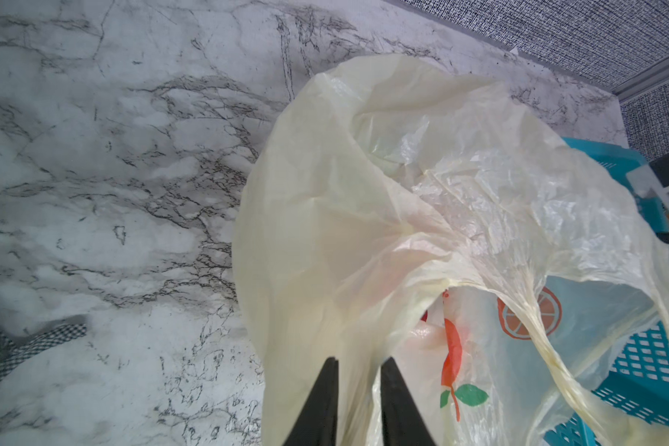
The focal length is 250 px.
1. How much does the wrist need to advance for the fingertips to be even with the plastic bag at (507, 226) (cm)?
8.0cm
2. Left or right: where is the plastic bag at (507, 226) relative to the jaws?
right
